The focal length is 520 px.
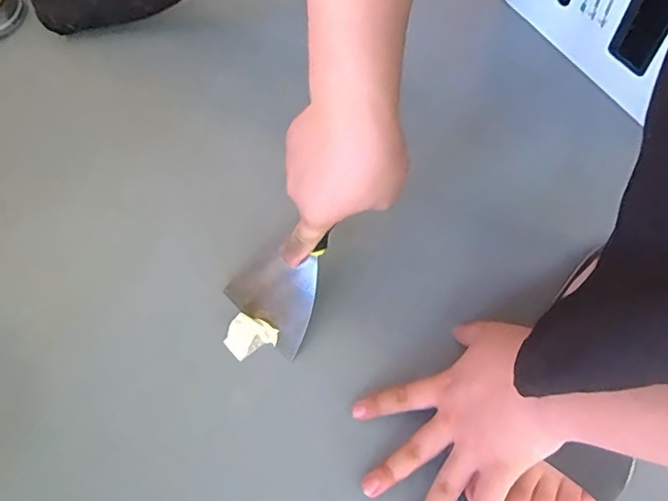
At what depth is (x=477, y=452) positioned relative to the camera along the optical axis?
0.370m

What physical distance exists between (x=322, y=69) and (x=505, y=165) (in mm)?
348

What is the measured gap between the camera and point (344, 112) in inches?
13.06

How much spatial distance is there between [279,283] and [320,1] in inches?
10.19

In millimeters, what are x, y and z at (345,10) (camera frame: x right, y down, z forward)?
(7, -136, 296)

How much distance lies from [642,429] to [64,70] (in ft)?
2.446

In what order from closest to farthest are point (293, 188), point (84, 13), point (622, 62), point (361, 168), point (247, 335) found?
point (361, 168)
point (293, 188)
point (247, 335)
point (622, 62)
point (84, 13)

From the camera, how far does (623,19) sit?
0.496 m

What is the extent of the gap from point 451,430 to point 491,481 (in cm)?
4.2

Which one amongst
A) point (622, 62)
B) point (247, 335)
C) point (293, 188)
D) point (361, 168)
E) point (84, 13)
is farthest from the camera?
point (84, 13)

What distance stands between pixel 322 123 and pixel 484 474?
267 mm

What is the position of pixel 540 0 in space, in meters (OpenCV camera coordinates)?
(0.231, -0.280, 0.586)

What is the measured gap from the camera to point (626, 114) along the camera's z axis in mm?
543

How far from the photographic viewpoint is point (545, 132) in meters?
0.593

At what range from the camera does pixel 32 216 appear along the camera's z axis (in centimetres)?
66.4

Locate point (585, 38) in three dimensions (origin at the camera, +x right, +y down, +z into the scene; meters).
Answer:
(0.266, -0.225, 0.554)

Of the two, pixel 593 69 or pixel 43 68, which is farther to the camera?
pixel 43 68

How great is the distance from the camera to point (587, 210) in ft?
1.739

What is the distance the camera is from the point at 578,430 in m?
0.294

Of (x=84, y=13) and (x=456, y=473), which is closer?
(x=456, y=473)

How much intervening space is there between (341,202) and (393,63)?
98 millimetres

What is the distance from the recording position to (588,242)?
20.12 inches

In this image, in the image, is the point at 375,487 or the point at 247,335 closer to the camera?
the point at 375,487
